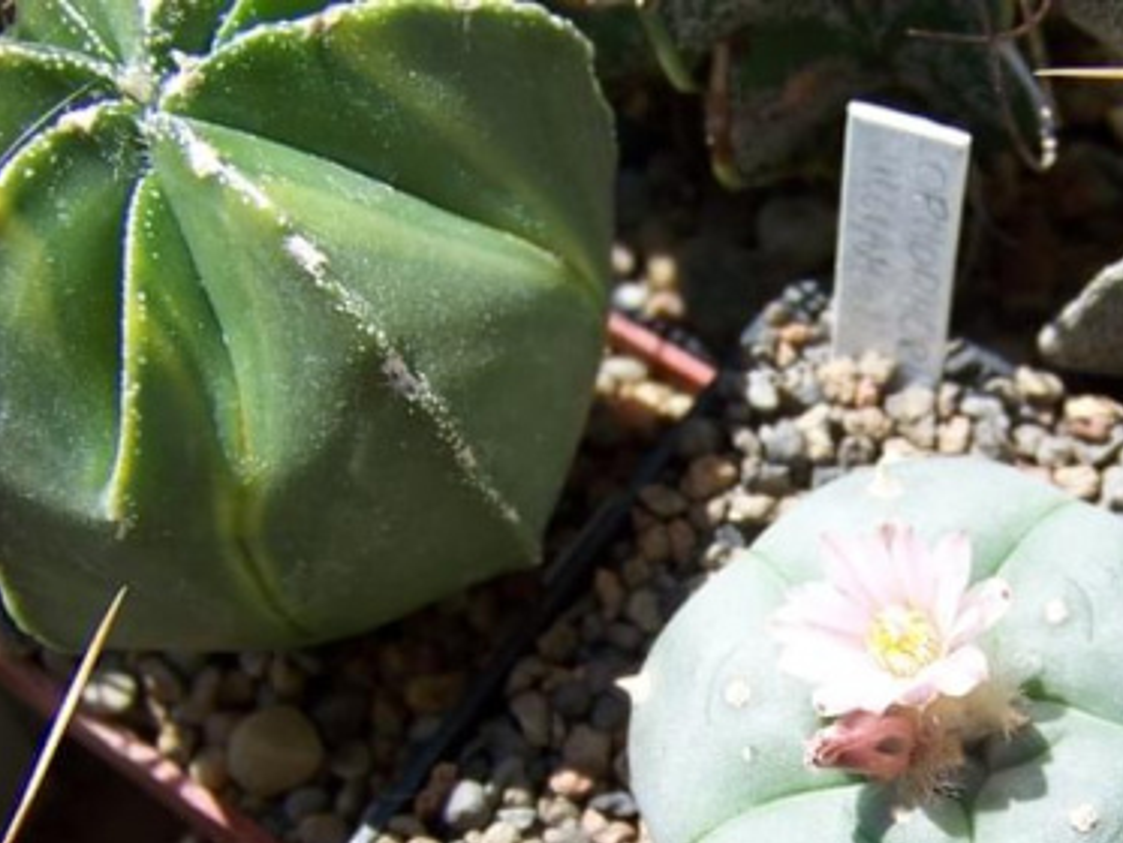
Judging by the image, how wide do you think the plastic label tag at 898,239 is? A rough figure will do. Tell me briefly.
The plastic label tag at 898,239 is roughly 0.01m across.
